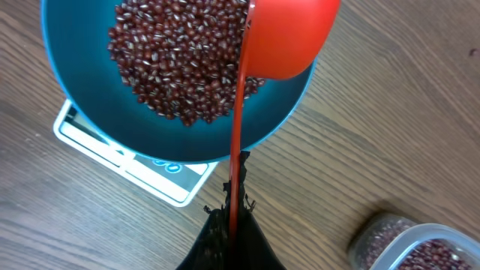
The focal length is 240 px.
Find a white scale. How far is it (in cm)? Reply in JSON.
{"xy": [174, 181], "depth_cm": 24.9}
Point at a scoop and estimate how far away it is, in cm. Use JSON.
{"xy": [289, 25], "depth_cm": 10.1}
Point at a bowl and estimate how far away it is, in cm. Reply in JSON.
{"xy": [77, 21], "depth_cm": 16.0}
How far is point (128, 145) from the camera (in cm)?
15.8
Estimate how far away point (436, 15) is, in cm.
26.3
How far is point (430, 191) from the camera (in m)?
0.296
